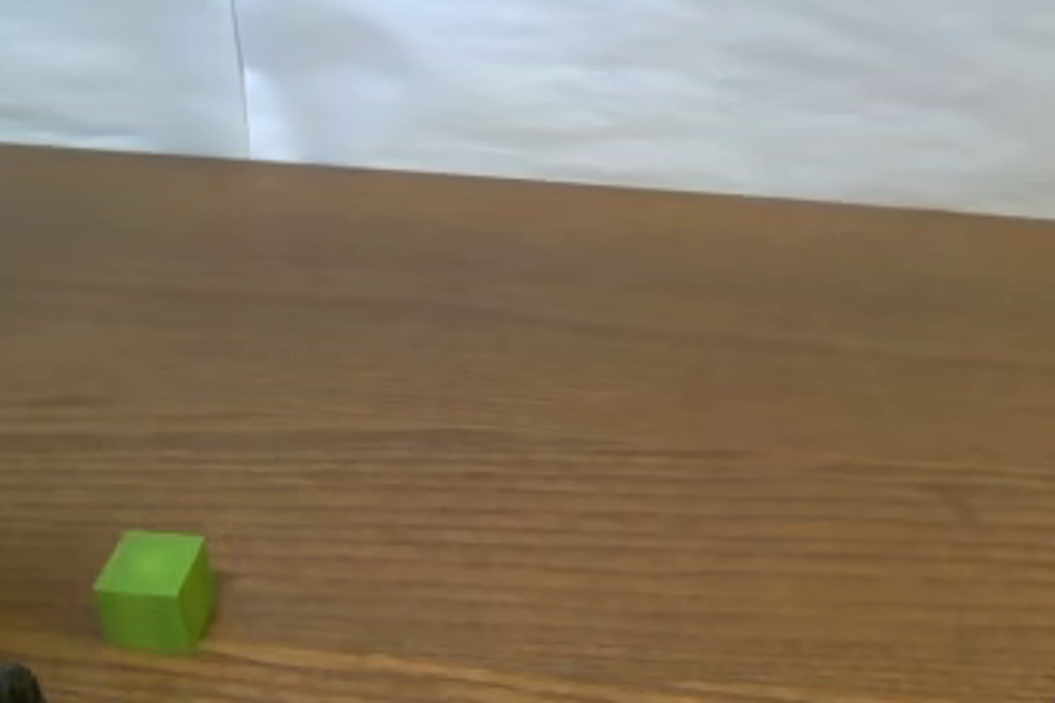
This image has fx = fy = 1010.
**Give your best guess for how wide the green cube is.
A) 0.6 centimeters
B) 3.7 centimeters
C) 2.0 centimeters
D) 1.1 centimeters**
B

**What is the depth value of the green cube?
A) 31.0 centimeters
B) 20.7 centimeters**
A

